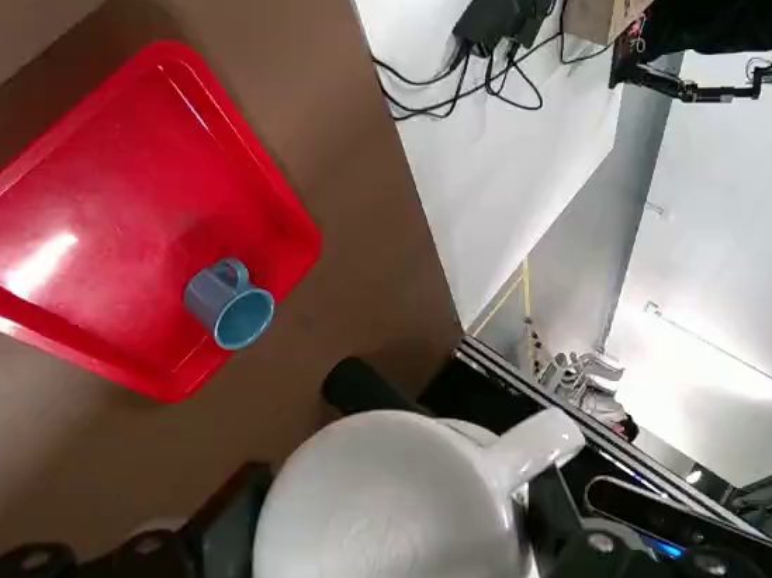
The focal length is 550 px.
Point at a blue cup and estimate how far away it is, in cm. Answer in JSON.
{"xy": [222, 298], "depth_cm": 55.6}
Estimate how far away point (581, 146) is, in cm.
134.0
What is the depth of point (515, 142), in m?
1.044
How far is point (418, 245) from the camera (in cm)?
94.5
